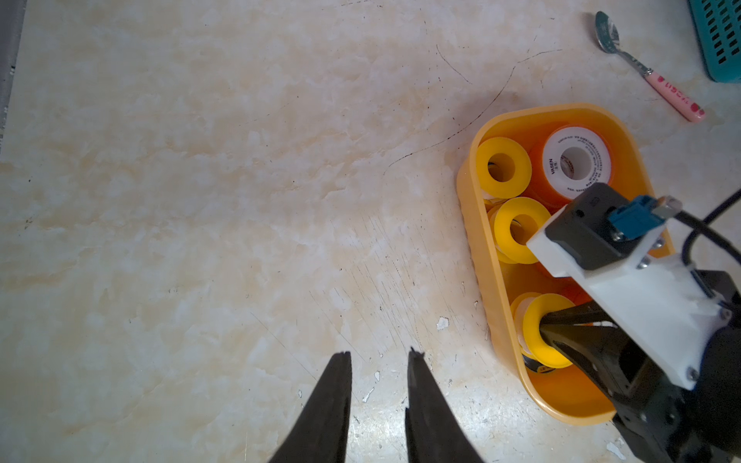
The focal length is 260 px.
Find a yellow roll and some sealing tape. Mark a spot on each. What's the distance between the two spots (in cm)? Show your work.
Yellow roll: at (503, 159), depth ~ 25.4 cm
Sealing tape: at (572, 163), depth ~ 25.6 cm
Offset across the image ~ 7.0 cm
Depth offset = 25.6 - 25.4 = 0.2 cm
Distance = sqrt(offset across the image**2 + depth offset**2) = sqrt(7.0**2 + 0.2**2) = 7.0 cm
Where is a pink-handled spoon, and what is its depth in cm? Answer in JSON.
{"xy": [608, 37], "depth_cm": 32.3}
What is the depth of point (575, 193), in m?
0.240
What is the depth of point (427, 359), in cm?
25.4
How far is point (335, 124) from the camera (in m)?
0.289
